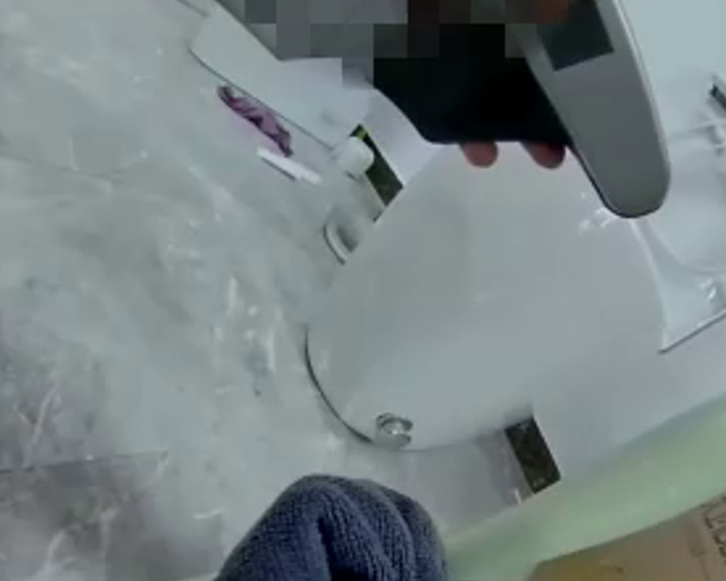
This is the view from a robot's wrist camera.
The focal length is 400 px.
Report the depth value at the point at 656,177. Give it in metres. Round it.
The depth is 0.13 m.

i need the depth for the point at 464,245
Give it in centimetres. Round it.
It's roughly 42 cm from the lens.

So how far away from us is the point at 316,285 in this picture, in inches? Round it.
Around 29 in.

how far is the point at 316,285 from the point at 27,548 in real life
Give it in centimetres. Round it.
Somewhere around 60 cm.

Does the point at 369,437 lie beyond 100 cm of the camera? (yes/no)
no

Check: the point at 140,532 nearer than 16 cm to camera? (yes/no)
no

